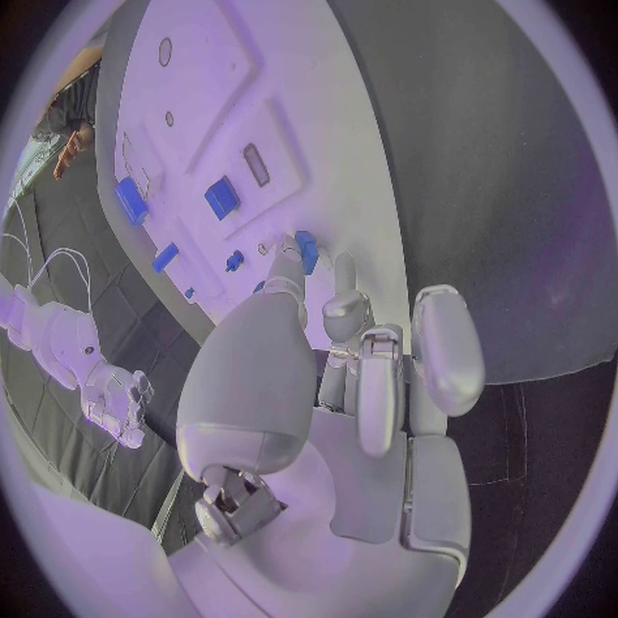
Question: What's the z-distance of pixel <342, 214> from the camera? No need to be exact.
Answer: Estimated at 4 inches.

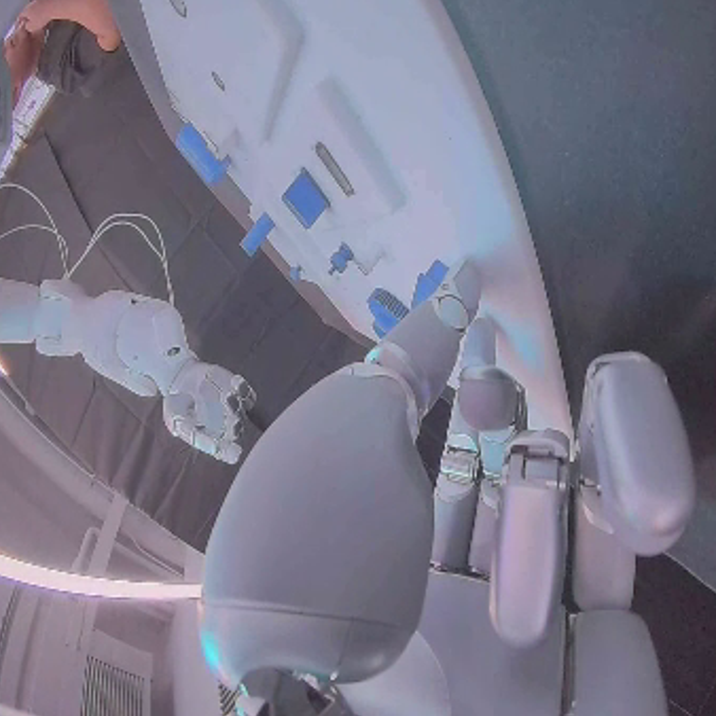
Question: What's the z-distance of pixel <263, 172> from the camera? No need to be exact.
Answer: Estimated at 9 inches.

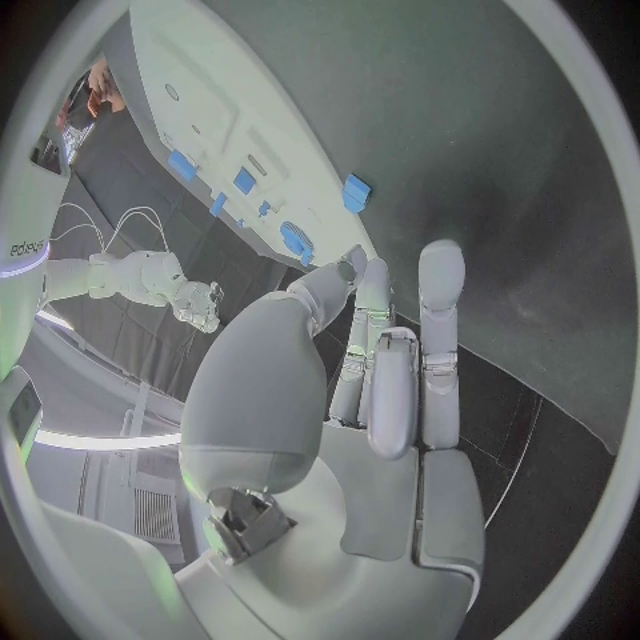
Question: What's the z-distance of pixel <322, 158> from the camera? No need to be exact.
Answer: Estimated at 5 inches.

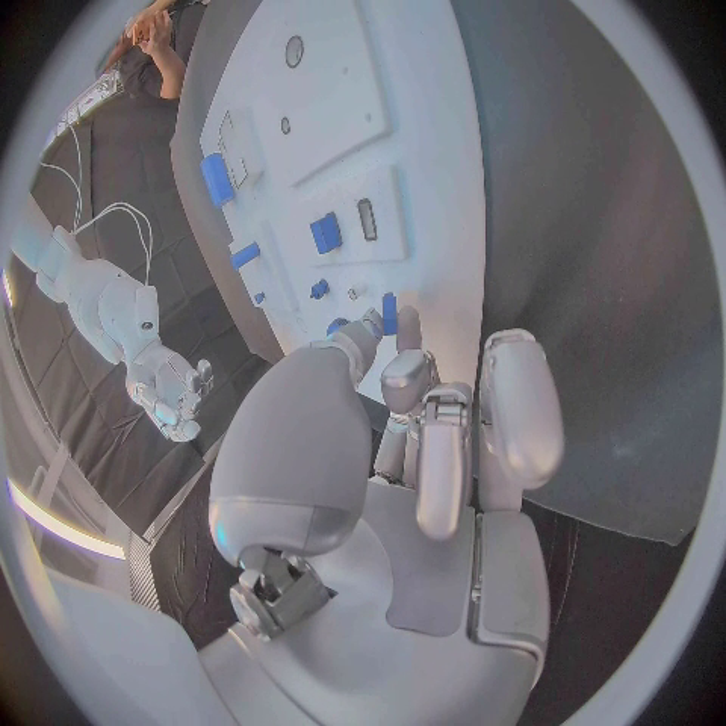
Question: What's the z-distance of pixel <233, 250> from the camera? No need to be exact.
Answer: Estimated at 11 inches.

